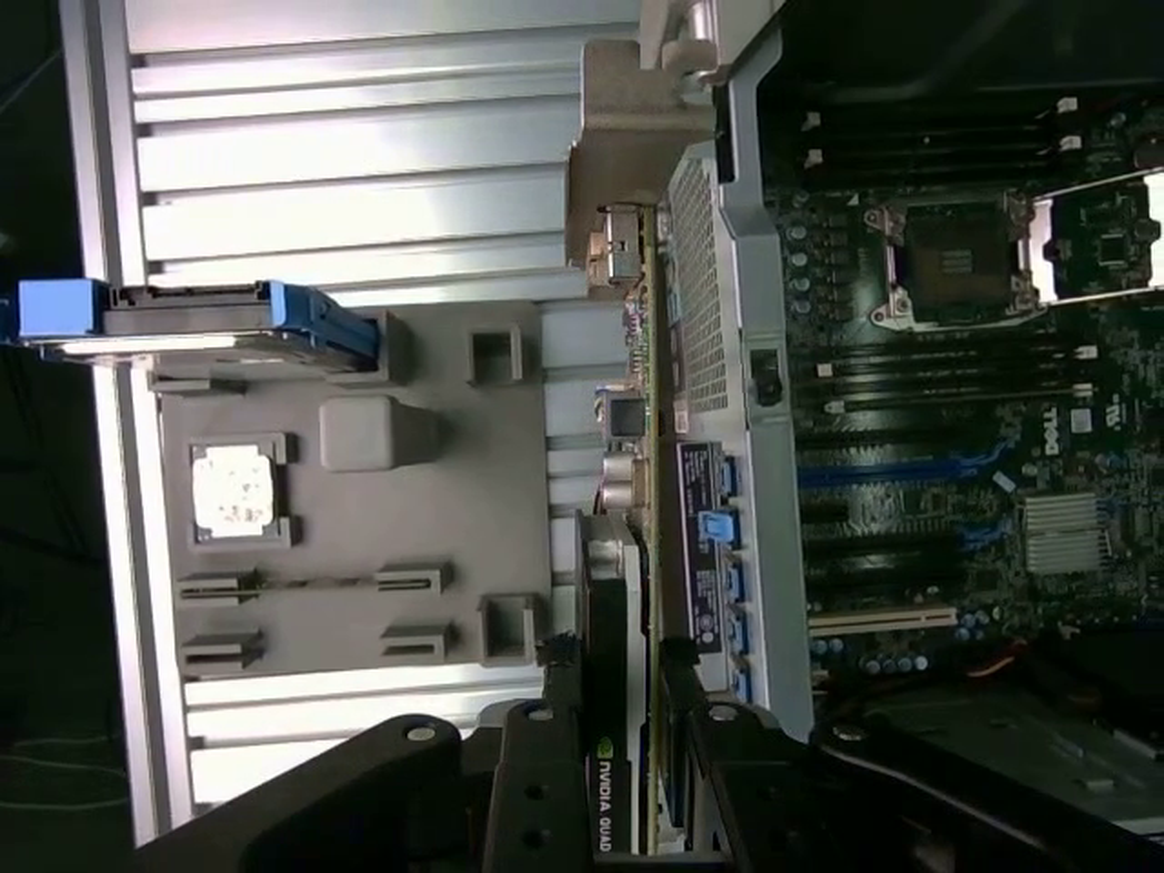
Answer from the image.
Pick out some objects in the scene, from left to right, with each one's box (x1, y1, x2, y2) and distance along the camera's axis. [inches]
silver cpu chip: [191, 446, 276, 540]; 15.5 in
green computer motherboard: [771, 95, 1164, 678]; 15.8 in

